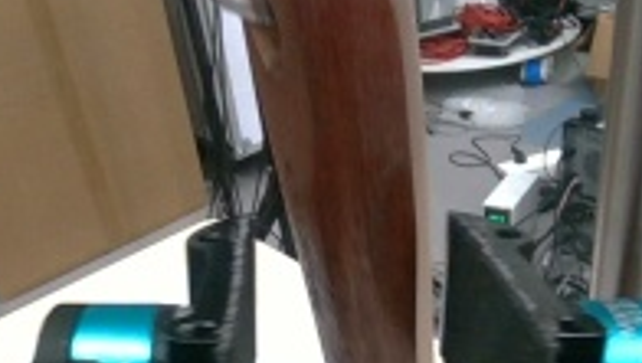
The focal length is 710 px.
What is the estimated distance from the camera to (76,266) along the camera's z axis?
2.126m

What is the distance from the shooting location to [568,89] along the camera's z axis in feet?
9.560

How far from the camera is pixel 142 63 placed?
2.125 m

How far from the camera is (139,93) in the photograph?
214.0 cm

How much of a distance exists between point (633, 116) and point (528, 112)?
276.0cm

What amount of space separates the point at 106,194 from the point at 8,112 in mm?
385

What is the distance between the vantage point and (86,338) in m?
0.078

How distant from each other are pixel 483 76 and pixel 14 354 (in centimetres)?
276.6

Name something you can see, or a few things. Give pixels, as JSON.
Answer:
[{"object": "spoon handle", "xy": [345, 230]}]

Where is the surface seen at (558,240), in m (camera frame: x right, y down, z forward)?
(0.598, 0.152, 1.834)

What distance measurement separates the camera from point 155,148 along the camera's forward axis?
7.294 feet

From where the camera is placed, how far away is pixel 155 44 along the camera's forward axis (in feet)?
7.027

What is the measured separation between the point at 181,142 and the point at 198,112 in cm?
19.1

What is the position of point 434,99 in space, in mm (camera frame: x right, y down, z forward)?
(461, -333, 3024)

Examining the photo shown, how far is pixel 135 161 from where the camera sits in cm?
218.5
